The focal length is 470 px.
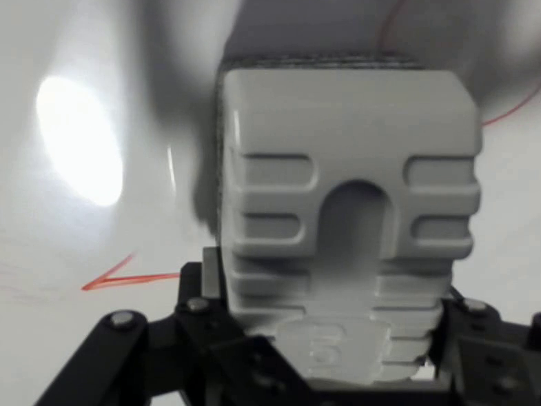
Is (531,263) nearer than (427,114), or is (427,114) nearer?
(427,114)

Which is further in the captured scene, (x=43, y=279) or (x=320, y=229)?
(x=43, y=279)

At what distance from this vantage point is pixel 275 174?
0.110 meters

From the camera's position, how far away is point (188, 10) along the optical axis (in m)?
0.124

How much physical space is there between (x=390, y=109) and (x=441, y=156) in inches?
0.64

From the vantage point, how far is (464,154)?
0.114 m

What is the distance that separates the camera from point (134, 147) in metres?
0.148

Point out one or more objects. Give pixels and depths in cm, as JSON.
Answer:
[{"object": "thin red curve", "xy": [522, 105], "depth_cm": 15.5}, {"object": "grey eraser", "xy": [351, 128], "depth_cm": 11.0}]

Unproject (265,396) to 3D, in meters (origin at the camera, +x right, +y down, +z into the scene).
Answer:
(-0.001, 0.035, 0.084)

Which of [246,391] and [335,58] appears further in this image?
[335,58]

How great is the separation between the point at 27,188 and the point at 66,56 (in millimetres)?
51

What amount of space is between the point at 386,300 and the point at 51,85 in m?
0.111

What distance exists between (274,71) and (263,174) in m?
0.027

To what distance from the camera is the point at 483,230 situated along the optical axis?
188 millimetres

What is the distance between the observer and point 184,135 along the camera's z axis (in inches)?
5.81

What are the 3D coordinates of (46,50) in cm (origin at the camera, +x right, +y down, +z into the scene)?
(-6.1, -4.2, 12.4)

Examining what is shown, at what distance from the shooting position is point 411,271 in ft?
0.409

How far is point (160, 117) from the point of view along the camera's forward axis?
0.143m
